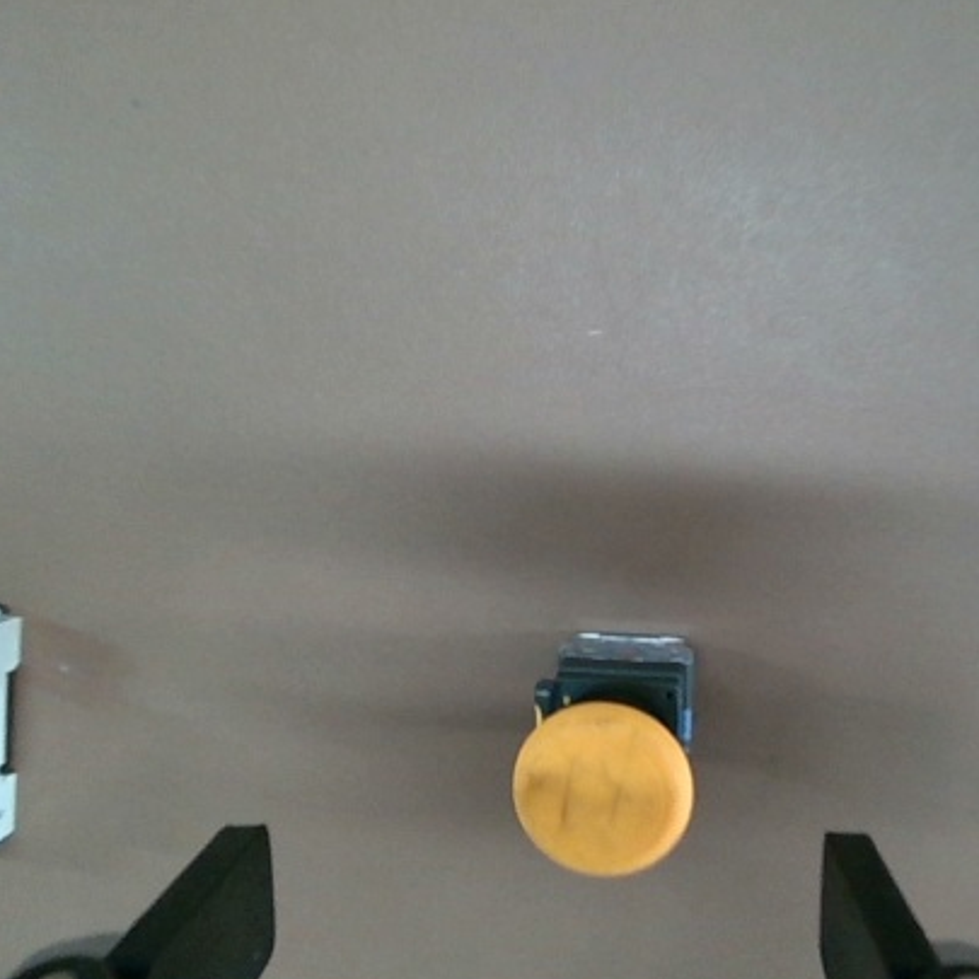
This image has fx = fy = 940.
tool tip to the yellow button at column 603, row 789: 1.4 in.
